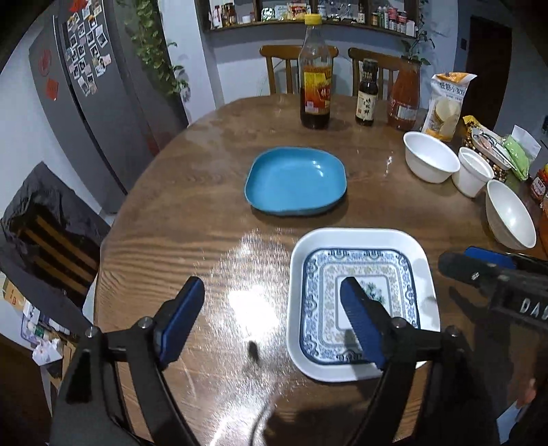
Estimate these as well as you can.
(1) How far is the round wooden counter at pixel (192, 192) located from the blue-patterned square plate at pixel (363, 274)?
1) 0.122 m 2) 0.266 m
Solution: 2
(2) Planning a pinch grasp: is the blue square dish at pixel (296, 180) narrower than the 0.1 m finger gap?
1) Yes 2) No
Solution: 2
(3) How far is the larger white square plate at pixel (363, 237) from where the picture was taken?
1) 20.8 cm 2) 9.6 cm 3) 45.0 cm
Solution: 1
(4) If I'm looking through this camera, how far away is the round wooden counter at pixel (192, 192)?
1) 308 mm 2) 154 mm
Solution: 1
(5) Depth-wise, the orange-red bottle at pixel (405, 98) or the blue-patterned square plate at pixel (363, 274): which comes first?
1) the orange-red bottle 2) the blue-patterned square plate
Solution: 2
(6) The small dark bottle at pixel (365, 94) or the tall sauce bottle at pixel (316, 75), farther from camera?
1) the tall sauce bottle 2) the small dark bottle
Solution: 2
